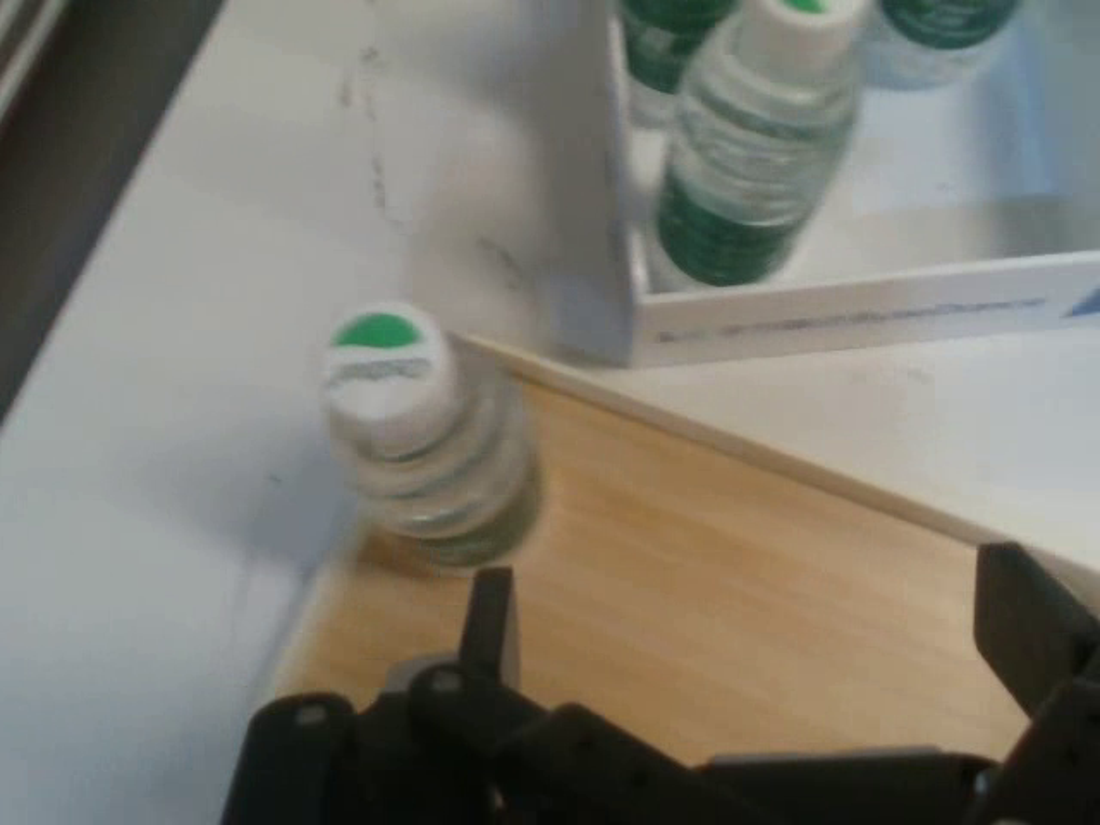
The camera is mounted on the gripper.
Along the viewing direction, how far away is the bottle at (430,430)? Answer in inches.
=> 10.4
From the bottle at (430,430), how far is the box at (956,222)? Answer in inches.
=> 11.7
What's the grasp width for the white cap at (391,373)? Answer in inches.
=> 1.3
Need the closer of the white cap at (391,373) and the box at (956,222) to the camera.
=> white cap
